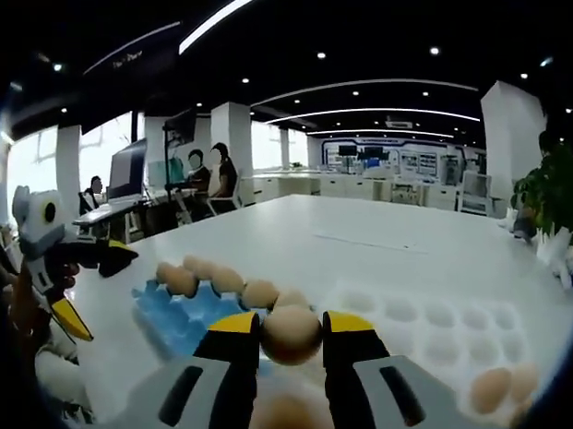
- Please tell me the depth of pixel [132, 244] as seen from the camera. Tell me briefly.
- Looks like 471 millimetres.
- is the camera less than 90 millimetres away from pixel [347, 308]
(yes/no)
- no
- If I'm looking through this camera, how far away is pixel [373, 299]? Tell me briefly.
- Close to 204 millimetres.
